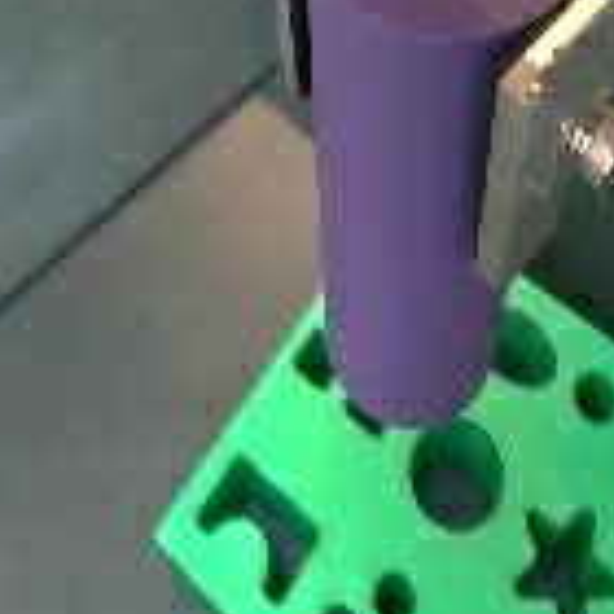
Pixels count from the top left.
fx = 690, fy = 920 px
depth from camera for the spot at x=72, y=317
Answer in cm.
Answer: Maybe 50.5 cm.
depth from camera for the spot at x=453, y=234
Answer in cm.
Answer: Maybe 14.0 cm.
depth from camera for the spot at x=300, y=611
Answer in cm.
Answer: Maybe 35.0 cm.
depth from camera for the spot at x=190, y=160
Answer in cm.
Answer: Maybe 56.4 cm.
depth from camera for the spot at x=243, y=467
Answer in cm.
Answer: Maybe 40.0 cm.
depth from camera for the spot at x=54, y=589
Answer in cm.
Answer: Maybe 42.0 cm.
